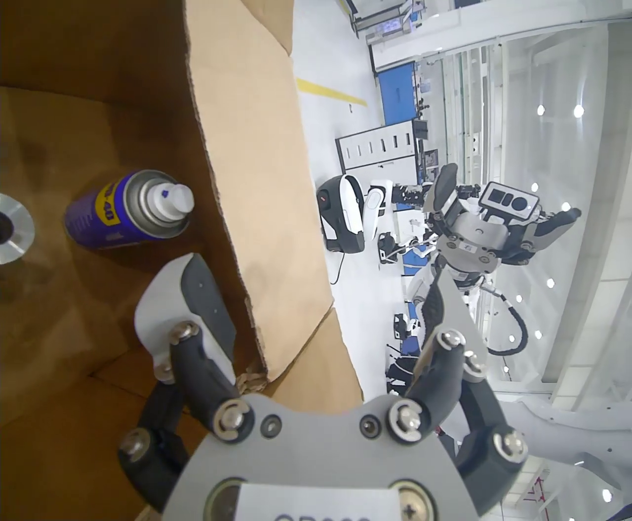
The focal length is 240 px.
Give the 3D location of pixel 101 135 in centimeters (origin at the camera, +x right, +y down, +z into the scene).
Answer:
(-18.9, -10.7, 18.9)

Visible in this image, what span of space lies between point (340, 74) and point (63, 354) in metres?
4.103

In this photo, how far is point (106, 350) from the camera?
0.187 meters

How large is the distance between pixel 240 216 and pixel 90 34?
0.148 metres

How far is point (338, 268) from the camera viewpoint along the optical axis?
8.419 ft

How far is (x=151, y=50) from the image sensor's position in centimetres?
14.7

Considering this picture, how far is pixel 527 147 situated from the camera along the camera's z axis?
6597 mm

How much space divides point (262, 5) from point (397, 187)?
6.863ft

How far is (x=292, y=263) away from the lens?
17.6 centimetres

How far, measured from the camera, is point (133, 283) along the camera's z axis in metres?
0.210

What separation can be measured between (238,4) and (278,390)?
0.236 meters

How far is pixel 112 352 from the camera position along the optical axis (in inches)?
7.51

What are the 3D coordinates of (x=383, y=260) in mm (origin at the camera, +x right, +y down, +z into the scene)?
(1381, -7, 5232)

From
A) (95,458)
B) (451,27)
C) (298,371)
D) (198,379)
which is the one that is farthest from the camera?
(451,27)

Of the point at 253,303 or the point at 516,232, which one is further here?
the point at 516,232

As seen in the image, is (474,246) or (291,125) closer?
(291,125)

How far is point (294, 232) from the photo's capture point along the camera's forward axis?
180 millimetres
